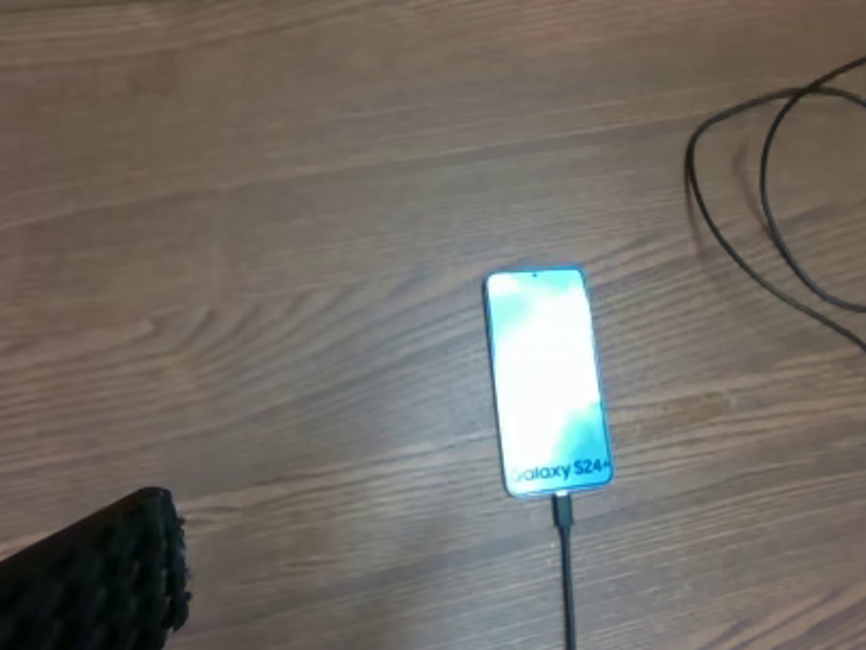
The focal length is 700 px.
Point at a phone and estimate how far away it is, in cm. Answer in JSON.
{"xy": [547, 382], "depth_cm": 49.4}
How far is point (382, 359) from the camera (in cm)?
48.6
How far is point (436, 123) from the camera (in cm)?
54.7
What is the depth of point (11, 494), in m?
0.423
